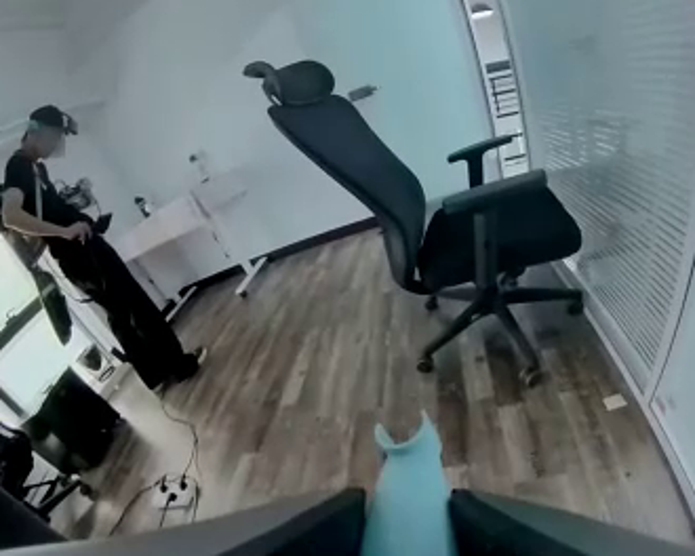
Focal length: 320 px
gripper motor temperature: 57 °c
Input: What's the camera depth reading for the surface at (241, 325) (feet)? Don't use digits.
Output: Seven feet
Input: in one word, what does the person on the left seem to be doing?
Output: standing
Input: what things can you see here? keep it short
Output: black office chair, person in a cap, white desk, power strip, cables, light teal object
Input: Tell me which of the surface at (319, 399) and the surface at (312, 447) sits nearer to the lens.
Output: The surface at (312, 447)
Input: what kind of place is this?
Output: an office room with wood-look flooring
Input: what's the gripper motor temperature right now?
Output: the gripper motor is at 57 °c.
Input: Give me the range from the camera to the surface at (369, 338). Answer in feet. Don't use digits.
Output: Five feet
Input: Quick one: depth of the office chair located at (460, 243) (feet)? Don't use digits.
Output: Three feet
